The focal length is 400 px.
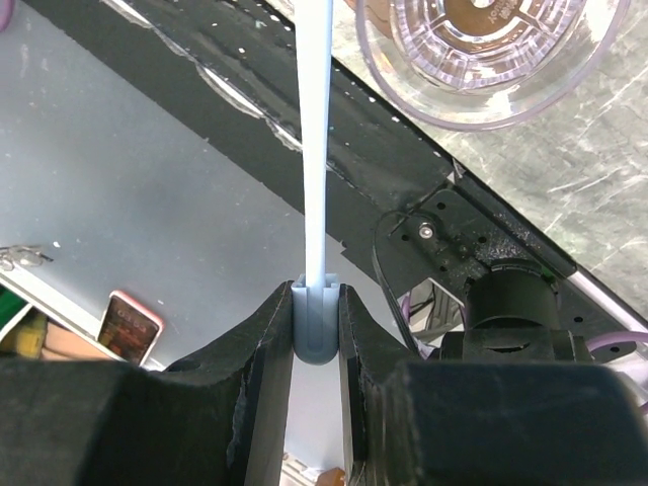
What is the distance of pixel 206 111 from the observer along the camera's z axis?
0.31 metres

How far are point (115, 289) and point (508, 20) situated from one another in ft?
1.65

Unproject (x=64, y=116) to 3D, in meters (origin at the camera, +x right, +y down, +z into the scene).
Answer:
(-0.248, -0.115, 0.365)

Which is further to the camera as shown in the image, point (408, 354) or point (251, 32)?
point (251, 32)

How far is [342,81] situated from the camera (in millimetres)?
269

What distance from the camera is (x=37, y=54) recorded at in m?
0.34

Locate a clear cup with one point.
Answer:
[486,51]

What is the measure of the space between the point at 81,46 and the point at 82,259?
0.27 metres

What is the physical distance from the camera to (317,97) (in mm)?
117

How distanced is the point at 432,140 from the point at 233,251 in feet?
0.72

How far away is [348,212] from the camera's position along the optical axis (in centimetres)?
32.3

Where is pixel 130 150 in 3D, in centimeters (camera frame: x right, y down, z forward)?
(-18.4, -8.3, 36.2)

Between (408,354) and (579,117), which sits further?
(579,117)

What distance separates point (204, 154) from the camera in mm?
338

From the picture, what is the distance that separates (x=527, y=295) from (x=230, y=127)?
9.83 inches

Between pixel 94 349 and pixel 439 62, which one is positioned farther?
pixel 94 349

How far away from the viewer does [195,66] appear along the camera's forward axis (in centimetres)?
29.4

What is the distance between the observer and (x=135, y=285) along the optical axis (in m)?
0.48
